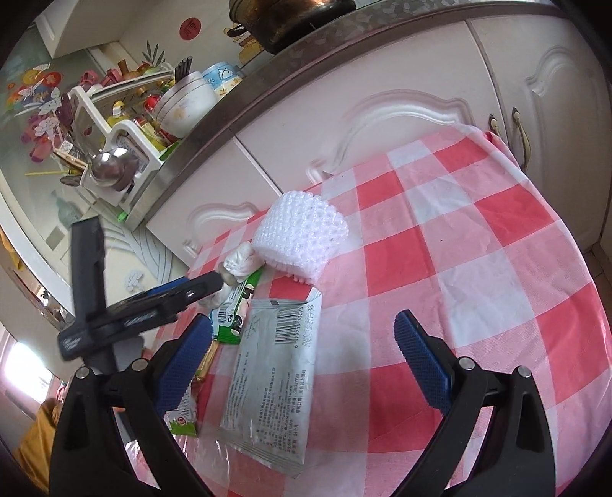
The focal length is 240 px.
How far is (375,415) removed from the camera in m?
0.108

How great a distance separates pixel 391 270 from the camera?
0.177 meters

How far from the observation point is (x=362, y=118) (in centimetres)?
29.3

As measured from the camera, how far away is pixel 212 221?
0.491 metres

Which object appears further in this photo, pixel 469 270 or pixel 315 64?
pixel 315 64

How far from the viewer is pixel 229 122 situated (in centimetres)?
30.6

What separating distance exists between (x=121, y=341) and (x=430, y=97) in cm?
44.9

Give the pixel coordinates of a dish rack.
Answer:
(115, 126)

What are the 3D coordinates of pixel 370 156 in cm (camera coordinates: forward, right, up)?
(32.9, 10.5, 14.3)

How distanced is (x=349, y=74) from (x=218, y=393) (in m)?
0.413

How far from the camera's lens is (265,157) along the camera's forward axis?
0.366 metres

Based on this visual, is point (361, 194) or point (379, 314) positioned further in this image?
point (361, 194)

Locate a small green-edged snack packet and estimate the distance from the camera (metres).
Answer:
[184, 417], 0.169 metres

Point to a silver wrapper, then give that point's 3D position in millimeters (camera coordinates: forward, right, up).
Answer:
[275,367], at (157, -20, -88)

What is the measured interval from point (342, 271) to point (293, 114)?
24.5 centimetres

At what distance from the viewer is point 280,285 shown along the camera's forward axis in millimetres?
253

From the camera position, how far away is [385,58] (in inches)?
8.65

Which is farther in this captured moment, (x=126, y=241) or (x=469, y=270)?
(x=126, y=241)

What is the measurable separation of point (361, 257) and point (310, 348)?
95 mm

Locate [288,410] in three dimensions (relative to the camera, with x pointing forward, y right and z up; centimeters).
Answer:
(12.8, -0.9, -10.7)
